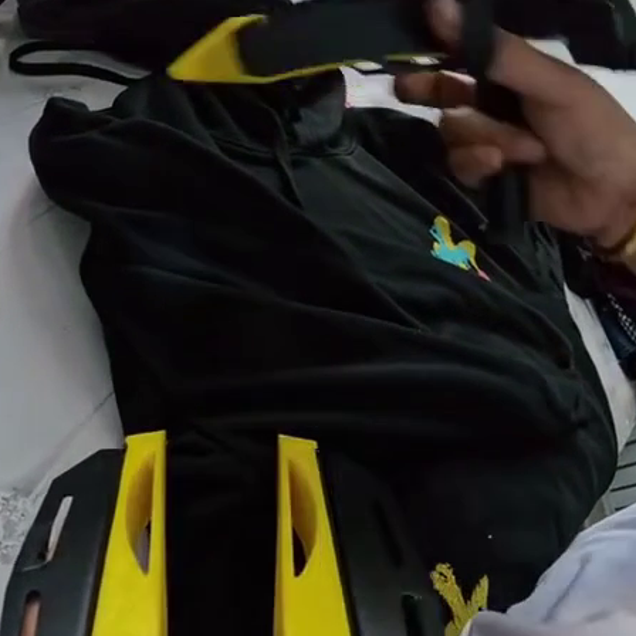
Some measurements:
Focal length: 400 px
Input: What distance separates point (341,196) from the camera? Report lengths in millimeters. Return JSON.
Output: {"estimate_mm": 379}
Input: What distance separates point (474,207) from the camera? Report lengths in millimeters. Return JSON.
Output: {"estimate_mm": 495}
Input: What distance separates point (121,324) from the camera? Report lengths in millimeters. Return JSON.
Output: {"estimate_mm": 195}
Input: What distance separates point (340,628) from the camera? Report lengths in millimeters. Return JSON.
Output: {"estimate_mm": 58}
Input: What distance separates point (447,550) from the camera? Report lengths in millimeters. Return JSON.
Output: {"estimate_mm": 213}
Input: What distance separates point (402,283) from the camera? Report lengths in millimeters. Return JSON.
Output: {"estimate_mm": 338}
